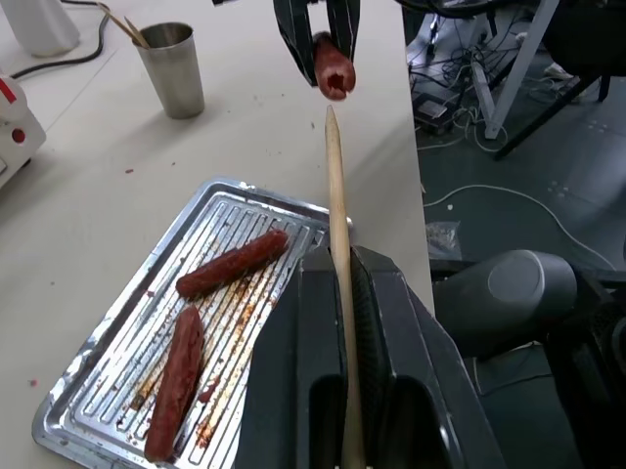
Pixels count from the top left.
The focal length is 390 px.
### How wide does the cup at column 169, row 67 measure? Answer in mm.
50

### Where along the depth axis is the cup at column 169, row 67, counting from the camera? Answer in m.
0.39

